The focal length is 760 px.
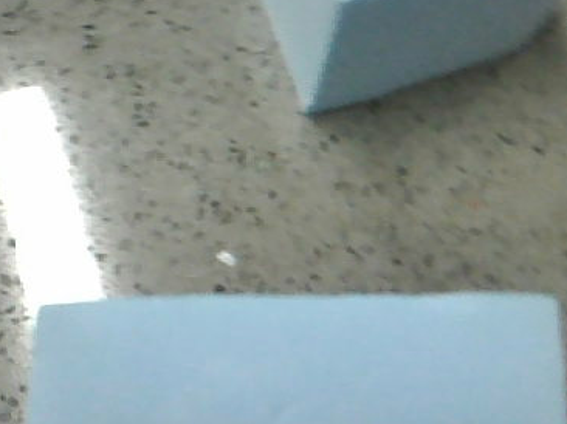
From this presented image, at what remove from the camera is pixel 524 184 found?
0.633 feet

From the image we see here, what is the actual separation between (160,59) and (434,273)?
0.09 meters

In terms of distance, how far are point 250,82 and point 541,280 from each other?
0.285 feet

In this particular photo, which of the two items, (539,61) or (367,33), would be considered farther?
(539,61)

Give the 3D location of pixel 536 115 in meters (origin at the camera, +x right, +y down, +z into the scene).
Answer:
(0.064, -0.025, 0.197)

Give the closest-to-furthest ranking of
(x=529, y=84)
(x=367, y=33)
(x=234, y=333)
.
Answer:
(x=234, y=333)
(x=367, y=33)
(x=529, y=84)

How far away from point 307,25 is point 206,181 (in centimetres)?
4.6

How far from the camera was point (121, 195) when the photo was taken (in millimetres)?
183

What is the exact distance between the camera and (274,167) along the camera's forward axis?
0.616 feet

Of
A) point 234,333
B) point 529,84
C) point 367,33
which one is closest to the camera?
point 234,333

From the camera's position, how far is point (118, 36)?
0.19 meters

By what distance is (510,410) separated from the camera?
0.272ft

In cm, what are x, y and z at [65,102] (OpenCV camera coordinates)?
(-5.3, -2.6, 18.7)

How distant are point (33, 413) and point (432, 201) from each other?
0.426ft

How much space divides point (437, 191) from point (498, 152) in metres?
0.02

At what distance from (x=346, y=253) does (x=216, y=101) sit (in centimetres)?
4.9

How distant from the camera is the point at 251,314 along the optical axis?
83 millimetres

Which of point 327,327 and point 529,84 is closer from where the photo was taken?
point 327,327

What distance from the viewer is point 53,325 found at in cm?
8.1

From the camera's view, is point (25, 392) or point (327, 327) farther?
point (25, 392)

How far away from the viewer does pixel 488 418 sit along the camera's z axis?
82 millimetres

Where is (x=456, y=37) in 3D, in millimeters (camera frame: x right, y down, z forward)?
(38, -38, 171)

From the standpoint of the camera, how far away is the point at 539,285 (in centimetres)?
18.8
